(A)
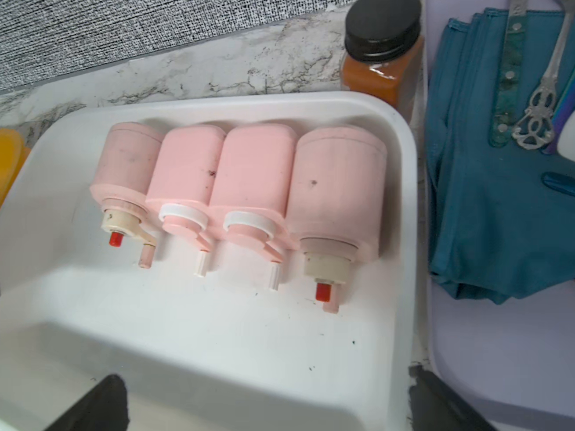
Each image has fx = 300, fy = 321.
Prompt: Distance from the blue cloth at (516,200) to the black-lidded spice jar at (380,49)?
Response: Best guess: 5.0 inches.

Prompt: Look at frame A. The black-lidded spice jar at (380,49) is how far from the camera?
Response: It's about 7.3 inches away.

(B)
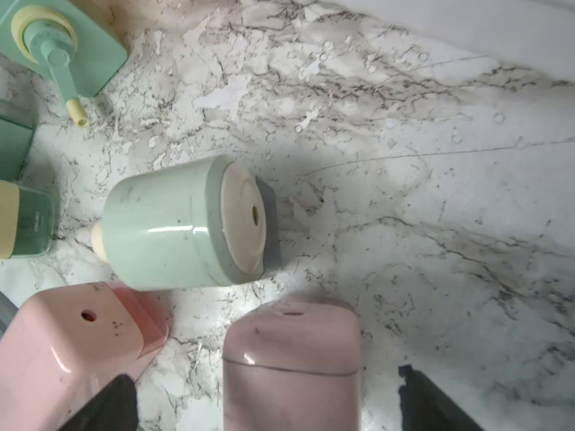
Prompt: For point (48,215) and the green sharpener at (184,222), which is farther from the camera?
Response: Point (48,215) is the more distant one.

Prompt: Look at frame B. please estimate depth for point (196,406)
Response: About 7.7 inches from the camera.

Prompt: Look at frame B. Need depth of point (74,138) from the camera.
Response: Estimated at 10.2 inches.

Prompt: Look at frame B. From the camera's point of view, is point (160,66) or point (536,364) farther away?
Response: The farther one is point (160,66).

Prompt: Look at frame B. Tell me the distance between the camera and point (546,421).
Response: Somewhere near 6.0 inches.

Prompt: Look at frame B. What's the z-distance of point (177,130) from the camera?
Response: I'd estimate 9.1 inches.

